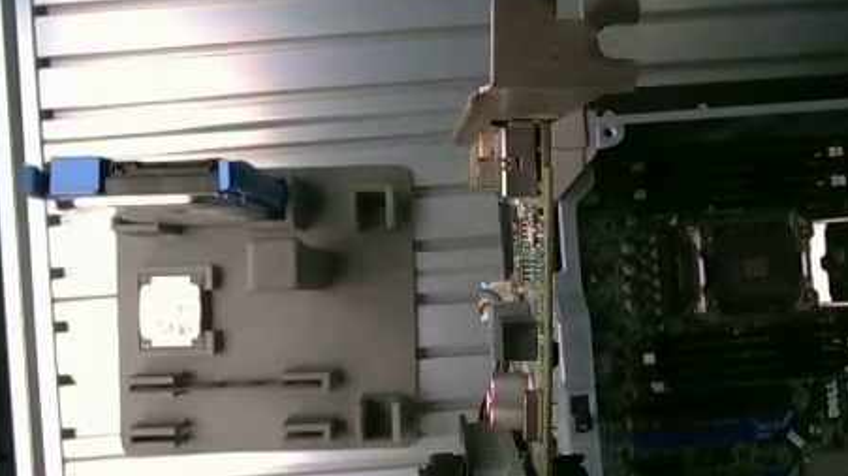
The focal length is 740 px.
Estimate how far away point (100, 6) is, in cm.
55.7
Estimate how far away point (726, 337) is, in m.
0.53
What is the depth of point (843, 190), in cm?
53.4
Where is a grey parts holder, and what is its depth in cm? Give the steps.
Position in the image: (269, 332)
Edges: (120, 316), (415, 305)
Size in pixels = √((415 − 120)² + (316 − 305)²) = 295 px
Actual size ≈ 21.6 cm
Distance = focal length × actual size ÷ size in pixels = 740 × 21.6 ÷ 295 = 54.2 cm
